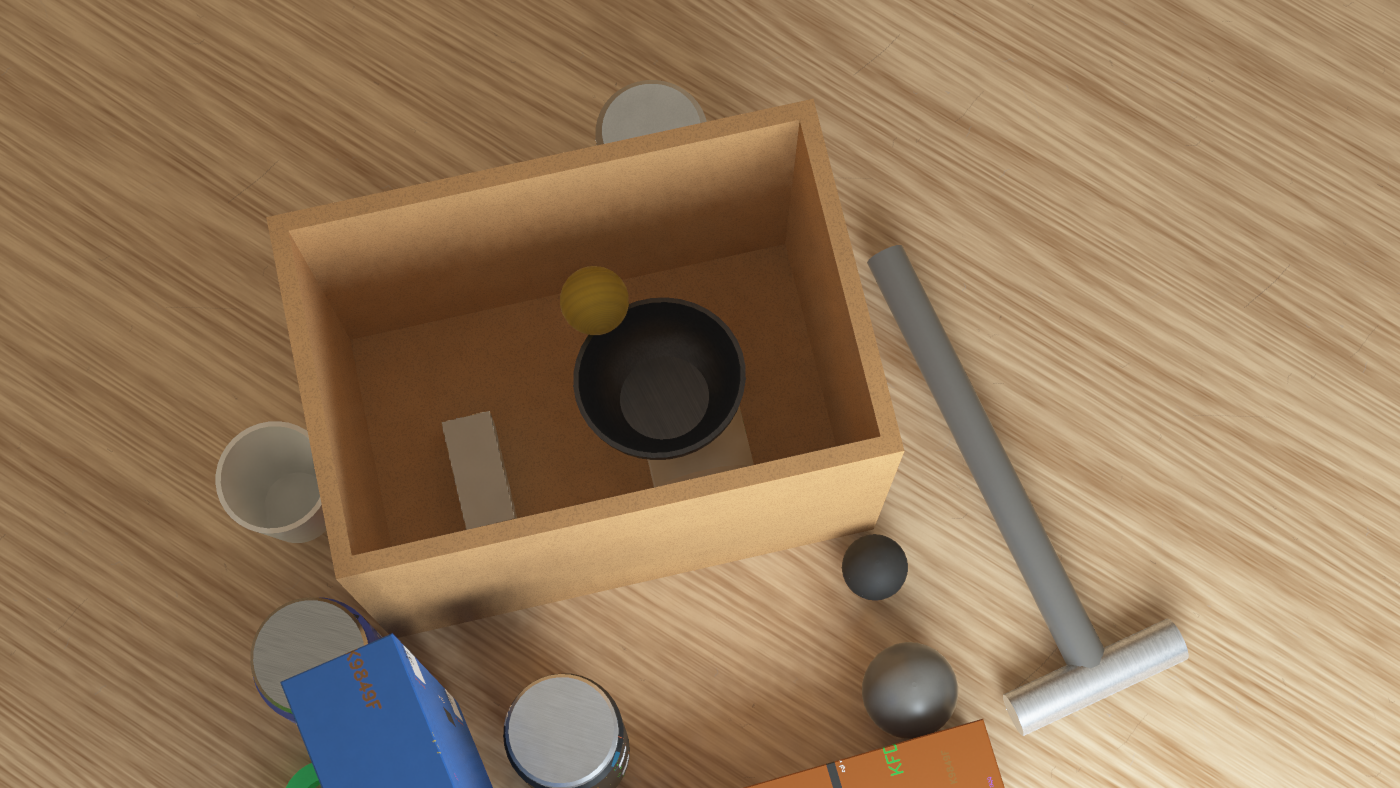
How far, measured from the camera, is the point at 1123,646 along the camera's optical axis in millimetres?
1342

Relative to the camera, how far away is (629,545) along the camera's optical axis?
4.099ft

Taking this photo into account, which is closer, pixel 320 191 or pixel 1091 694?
pixel 1091 694

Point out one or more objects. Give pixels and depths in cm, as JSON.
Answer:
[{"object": "cup", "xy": [272, 482], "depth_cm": 138.4}, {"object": "jar", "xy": [566, 734], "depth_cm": 122.1}]

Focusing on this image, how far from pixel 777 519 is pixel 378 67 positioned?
1.376 feet

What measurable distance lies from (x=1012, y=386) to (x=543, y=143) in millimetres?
336

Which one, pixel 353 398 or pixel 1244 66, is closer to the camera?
pixel 353 398

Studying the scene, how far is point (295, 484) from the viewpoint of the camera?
1.387m

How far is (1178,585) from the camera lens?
1375 mm

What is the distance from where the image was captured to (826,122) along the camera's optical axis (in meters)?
1.448

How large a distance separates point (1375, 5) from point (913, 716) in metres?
0.565

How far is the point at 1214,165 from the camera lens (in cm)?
144.1

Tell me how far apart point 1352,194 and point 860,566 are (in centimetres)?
40.5

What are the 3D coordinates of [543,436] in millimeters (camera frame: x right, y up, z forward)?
(-97, -26, 1395)

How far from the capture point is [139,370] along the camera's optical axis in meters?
1.409

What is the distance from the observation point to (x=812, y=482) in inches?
47.06

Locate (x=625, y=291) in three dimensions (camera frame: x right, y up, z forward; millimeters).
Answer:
(-43, 59, 1295)
